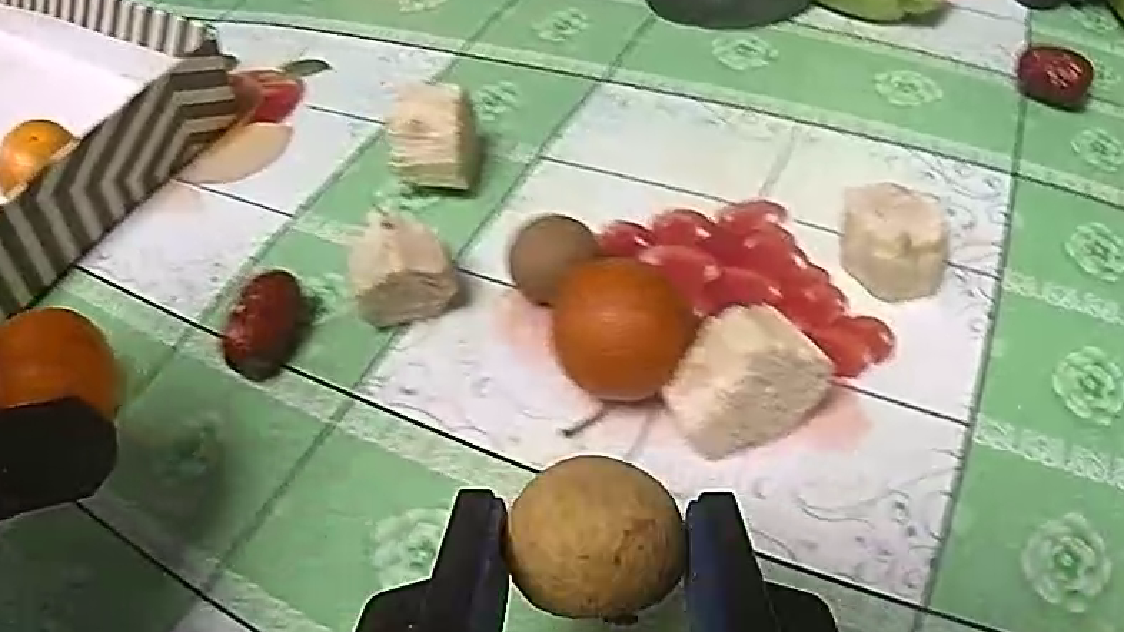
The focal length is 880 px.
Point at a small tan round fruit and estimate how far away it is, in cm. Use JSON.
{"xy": [595, 535], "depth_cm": 10.6}
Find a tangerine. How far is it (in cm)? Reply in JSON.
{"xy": [46, 363], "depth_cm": 13.6}
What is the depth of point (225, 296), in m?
0.229
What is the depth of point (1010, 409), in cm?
18.2
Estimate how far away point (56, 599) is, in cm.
16.3
